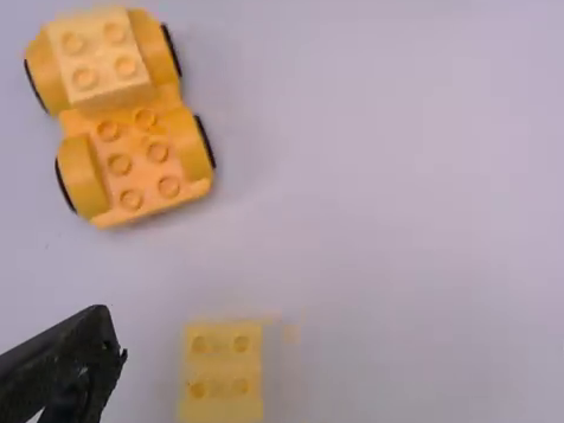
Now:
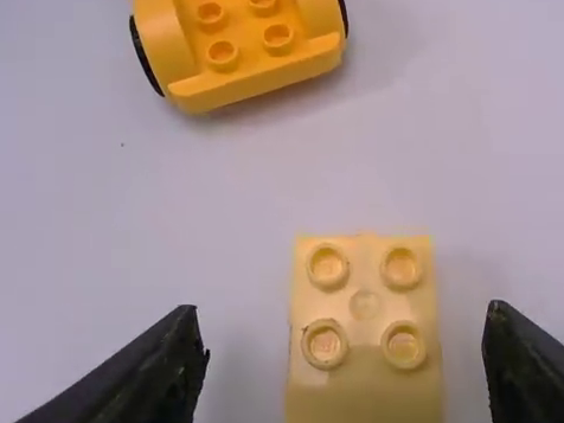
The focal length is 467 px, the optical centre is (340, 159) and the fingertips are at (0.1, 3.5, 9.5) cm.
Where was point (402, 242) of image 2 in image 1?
[243, 332]
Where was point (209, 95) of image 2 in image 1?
[119, 224]
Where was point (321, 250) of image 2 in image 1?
[198, 338]
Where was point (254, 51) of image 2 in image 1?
[151, 194]
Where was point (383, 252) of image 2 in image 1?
[232, 339]
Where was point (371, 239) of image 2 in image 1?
[226, 331]
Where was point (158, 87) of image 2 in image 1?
[76, 212]
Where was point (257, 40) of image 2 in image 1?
[153, 186]
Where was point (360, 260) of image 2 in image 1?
[220, 343]
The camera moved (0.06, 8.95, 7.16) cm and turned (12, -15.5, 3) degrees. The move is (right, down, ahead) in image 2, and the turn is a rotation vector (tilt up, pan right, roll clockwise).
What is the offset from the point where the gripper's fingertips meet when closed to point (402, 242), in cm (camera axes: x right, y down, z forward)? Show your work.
In image 1: (243, 332)
Lens distortion: small
Without the rotation = (243, 332) rotated by (-12, 15.5, -3) degrees = (380, 453)
Parallax in y = 453 − 242 = 211 px
Pixels from centre = 453 − 159 = 294 px
Depth = (focal length × move down − pixels from centre × move ahead) ÷ parallax = (467 × 8.95 − 294 × 7.16) ÷ 211 = (4179.65 − 2105.04) ÷ 211 = 2074.61 ÷ 211 = 9.8 cm
Right of the camera = (x − centre x) × depth ÷ focal length = (402 − 340) × 9.8 ÷ 467 = 1.3 cm
Down from the camera = (y − centre y) × depth ÷ focal length = (242 − 159) × 9.8 ÷ 467 = 1.7 cm
From the fingertips = (right, down, depth) − fingertips = (1.3, 1.7, 9.8) − (0.1, 3.5, 9.5) = (1.2, -1.8, 0.3) cm
Between the fingers? maybe
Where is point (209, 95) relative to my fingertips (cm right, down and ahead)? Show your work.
In image 1: (119, 224)
Lens distortion: small
Without the rotation = (119, 224) rotated by (-12, 15.5, -3) degrees = (258, 327)
Parallax in y = 327 − 95 = 232 px
Pixels from centre = 327 − 159 = 168 px
Depth = (focal length × move down − pixels from centre × move ahead) ÷ parallax = (467 × 8.95 − 168 × 7.16) ÷ 232 = (4179.65 − 1202.88) ÷ 232 = 2976.77 ÷ 232 = 12.8 cm
Right of the camera = (x − centre x) × depth ÷ focal length = (209 − 340) × 12.8 ÷ 467 = -3.6 cm
Down from the camera = (y − centre y) × depth ÷ focal length = (95 − 159) × 12.8 ÷ 467 = -1.8 cm
From the fingertips = (right, down, depth) − fingertips = (-3.6, -1.8, 12.8) − (0.1, 3.5, 9.5) = (-3.7, -5.3, 3.3) cm
Between the fingers? no
